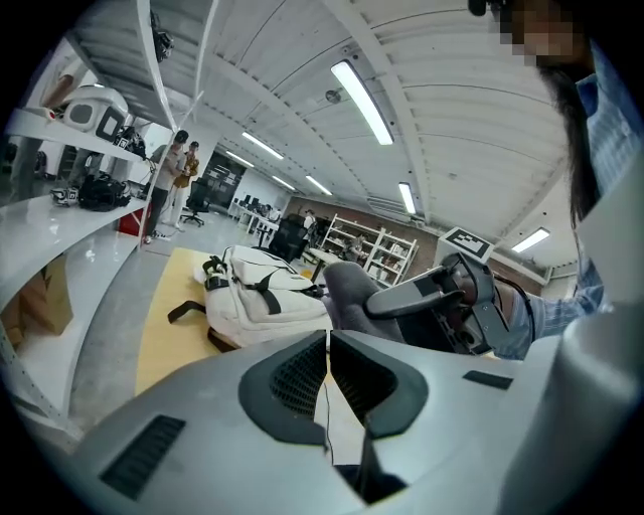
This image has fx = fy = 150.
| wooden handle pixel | Wooden handle not found. |
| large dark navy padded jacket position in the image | No large dark navy padded jacket in view. |
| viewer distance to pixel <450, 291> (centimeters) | 14.2 |
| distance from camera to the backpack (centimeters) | 30.7 |
